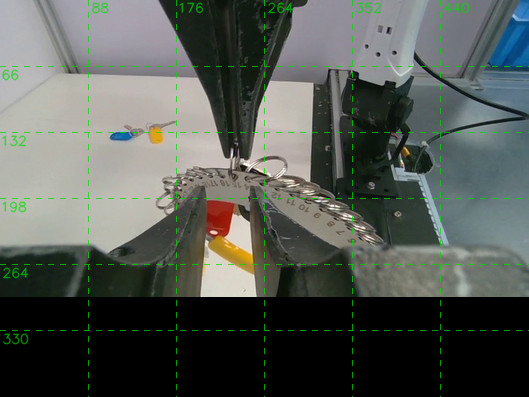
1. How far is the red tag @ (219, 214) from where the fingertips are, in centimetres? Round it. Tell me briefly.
It measures 3 cm.
